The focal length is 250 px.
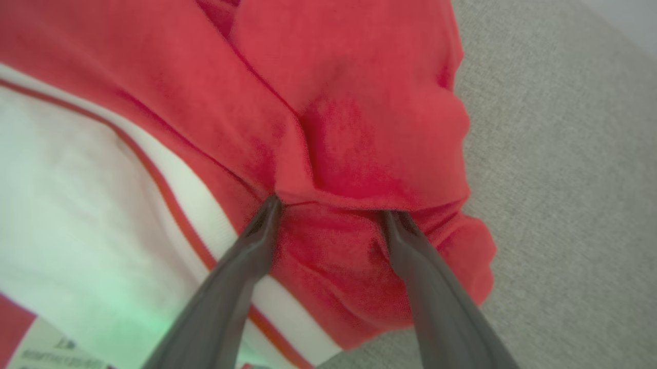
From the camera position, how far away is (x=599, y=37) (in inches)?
5.24

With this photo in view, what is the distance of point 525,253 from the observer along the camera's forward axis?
10.2cm

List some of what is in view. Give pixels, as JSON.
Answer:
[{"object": "red-and-white garment", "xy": [359, 102]}]

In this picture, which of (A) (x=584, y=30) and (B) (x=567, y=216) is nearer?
(B) (x=567, y=216)

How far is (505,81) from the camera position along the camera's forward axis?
0.372 feet

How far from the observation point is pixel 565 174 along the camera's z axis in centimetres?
11.0

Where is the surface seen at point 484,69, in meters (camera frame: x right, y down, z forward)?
(0.073, -0.059, 0.113)

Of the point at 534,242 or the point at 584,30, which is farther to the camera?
the point at 584,30

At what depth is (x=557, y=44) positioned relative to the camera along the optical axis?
0.405ft

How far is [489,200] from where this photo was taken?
0.10 m

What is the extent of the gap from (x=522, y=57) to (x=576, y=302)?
11.6cm

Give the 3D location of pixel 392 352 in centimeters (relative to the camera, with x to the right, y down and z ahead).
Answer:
(2.5, 6.0, 9.3)

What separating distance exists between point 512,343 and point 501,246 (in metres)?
0.04

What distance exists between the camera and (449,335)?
0.06m

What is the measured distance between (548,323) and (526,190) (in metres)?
0.06

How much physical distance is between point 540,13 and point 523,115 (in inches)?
2.67

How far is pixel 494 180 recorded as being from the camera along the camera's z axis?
105 mm
